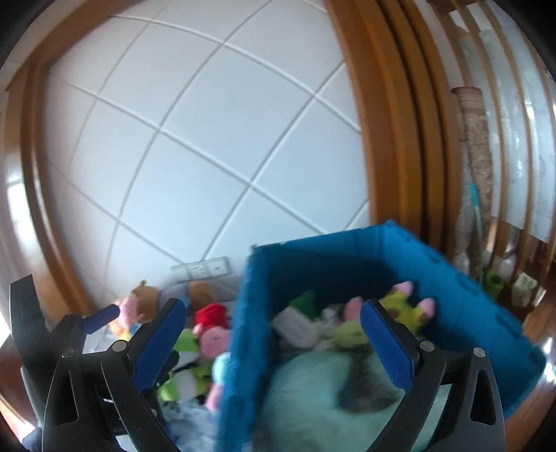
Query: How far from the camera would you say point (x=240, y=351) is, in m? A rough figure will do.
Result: 0.25 m
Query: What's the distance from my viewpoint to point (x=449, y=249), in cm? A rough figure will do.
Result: 77 cm
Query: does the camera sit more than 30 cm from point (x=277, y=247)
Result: yes
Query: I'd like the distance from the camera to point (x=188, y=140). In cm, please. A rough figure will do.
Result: 68 cm
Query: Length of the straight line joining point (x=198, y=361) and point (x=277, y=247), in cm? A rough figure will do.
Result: 38 cm
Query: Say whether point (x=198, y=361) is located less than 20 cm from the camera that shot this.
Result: no
